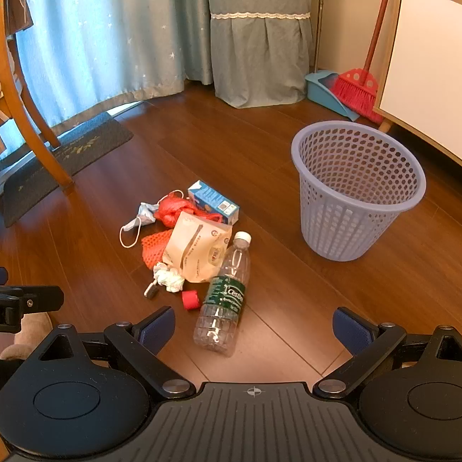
1. Is the blue carton more than 3 cm in width?
Yes
2. How far is the red cap from me, looking through this camera? (in centimetres) Number only.
50.6
